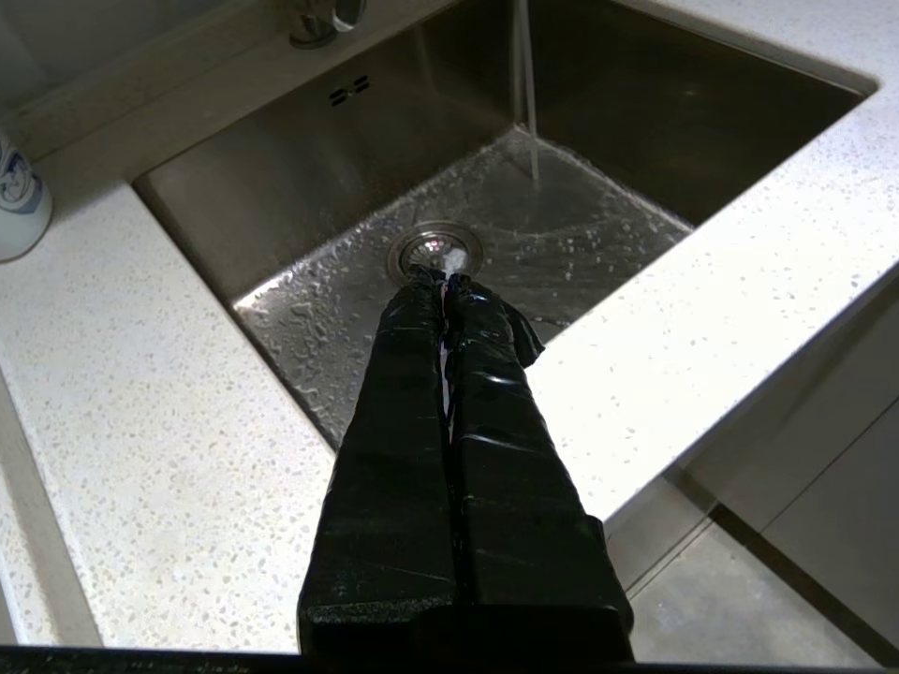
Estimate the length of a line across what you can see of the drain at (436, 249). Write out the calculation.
Real span: about 11.3 cm
Edge pixels: (387, 257), (480, 243)
Span in pixels = sqrt((480 - 387)^2 + (257 - 243)^2) = 94 px
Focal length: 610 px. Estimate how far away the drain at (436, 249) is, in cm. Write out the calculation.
Depth = focal length * real span / span in pixels = 610 * 11.3 / 94 = 73.3 cm
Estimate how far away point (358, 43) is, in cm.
64.1
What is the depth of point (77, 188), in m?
0.552
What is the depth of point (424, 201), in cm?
77.8
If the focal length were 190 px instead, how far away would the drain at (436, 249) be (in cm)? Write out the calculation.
Depth = focal length * real span / span in pixels = 190 * 11.3 / 94 = 22.8 cm
